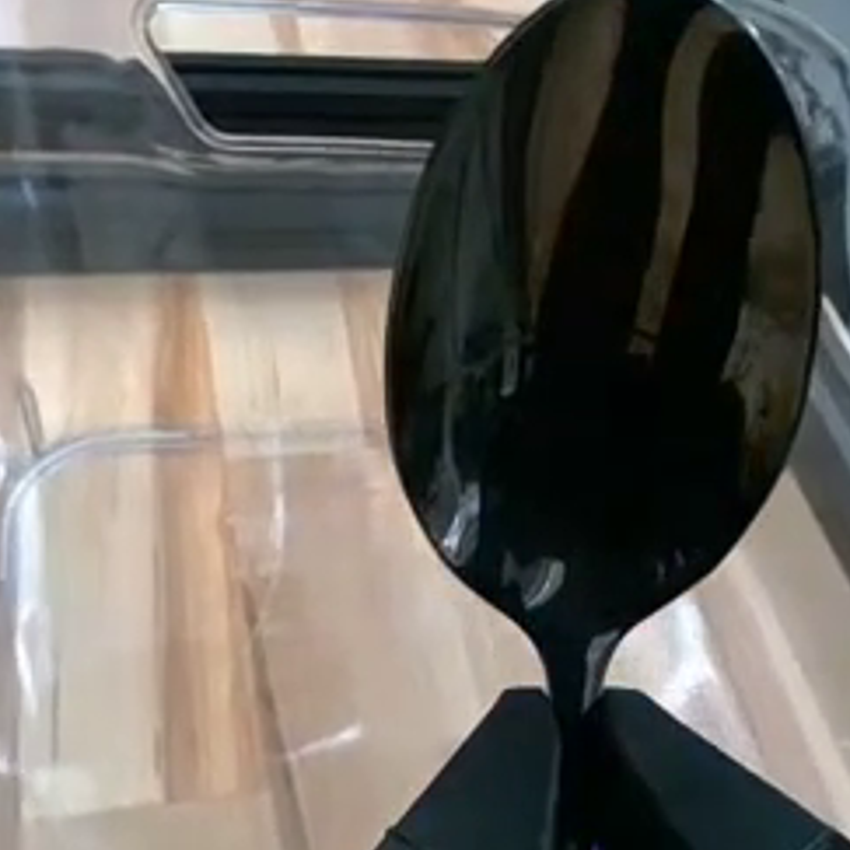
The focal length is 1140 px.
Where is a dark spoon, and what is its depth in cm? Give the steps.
Pixel: (606, 288)
Opposite edges: (389, 310), (801, 392)
Size in pixels = √((801 − 389)² + (392 − 310)²) = 420 px
Actual size ≈ 3.7 cm
Depth = focal length × actual size / size in pixels = 1140 × 3.7 / 420 = 10.0 cm
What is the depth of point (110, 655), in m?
0.22
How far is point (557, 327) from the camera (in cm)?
9.9
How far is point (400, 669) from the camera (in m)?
0.23
